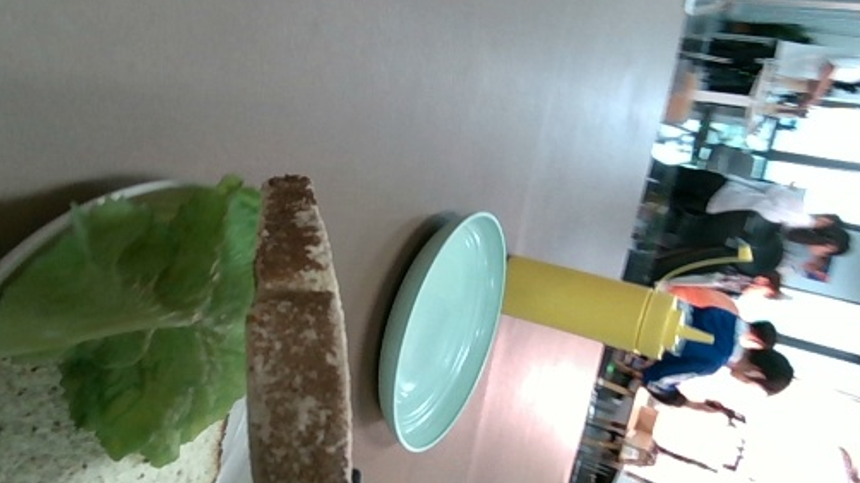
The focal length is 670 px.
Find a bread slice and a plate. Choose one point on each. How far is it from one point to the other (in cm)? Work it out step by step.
Bread slice: pixel (14, 473), depth ≈ 22.9 cm
Plate: pixel (444, 317), depth ≈ 58.5 cm
Offset across the image ≈ 19.8 cm
Depth offset = 58.5 - 22.9 = 35.6 cm
Straight-line distance = sqrt(offset across the image^2 + depth offset^2) = sqrt(19.8^2 + 35.6^2) = 40.7 cm
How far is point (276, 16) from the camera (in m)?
0.313
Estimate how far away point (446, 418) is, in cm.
59.9
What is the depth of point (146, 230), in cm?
22.4
